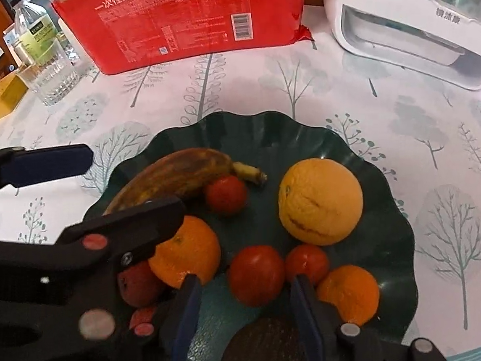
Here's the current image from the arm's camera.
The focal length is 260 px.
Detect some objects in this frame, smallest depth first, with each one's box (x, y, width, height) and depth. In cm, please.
1. yellow orange fruit: [317, 265, 63, 61], 12.7 cm
2. yellow orange fruit: [279, 158, 84, 88], 13.3 cm
3. red tomato: [228, 245, 56, 62], 14.1 cm
4. red tomato: [285, 244, 45, 42], 14.4 cm
5. red tomato: [204, 175, 43, 41], 16.9 cm
6. brown banana: [104, 148, 162, 66], 16.9 cm
7. clear glass cup: [18, 39, 61, 67], 26.9 cm

